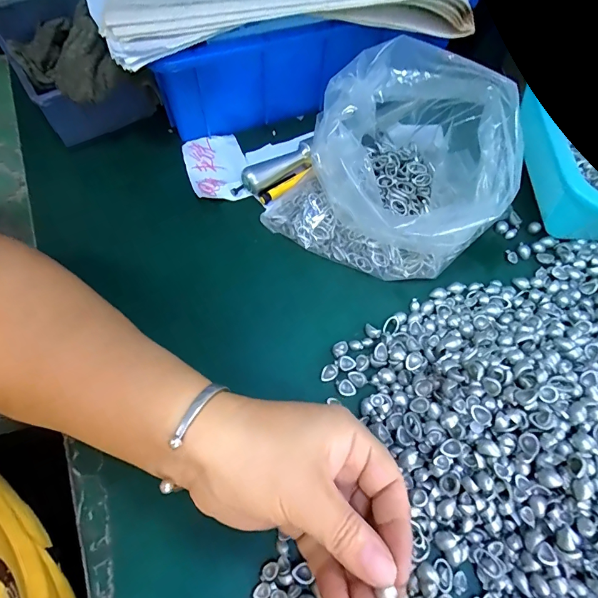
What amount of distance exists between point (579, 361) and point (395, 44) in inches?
9.86

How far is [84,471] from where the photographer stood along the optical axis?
0.24 m

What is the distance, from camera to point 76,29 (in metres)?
0.30

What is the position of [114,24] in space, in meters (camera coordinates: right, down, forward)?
(-0.126, -0.188, 0.272)

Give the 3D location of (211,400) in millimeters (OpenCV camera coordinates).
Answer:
(-43, 49, 194)

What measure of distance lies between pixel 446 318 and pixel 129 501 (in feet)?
0.77

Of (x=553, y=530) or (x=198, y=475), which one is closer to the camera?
(x=198, y=475)

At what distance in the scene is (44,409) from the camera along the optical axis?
0.686ft

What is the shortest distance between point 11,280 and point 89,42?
0.655 ft

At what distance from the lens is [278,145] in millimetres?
360

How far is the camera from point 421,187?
0.32 metres

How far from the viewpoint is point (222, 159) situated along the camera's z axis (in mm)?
351

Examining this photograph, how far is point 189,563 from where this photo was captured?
0.22m

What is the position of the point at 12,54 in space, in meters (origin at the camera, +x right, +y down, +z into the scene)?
(-0.237, -0.202, 0.329)

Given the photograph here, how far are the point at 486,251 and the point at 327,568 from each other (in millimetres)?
256

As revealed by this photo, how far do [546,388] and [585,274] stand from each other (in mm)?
129

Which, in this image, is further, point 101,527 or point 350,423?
point 101,527

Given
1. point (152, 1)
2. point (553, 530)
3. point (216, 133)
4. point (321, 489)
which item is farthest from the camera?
point (216, 133)

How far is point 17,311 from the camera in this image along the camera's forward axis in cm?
20.5

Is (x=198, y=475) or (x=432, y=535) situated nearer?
(x=198, y=475)

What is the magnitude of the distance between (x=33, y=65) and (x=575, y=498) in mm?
485

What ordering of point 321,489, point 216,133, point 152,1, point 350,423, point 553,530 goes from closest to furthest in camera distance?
1. point 321,489
2. point 350,423
3. point 553,530
4. point 152,1
5. point 216,133

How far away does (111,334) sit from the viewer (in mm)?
215
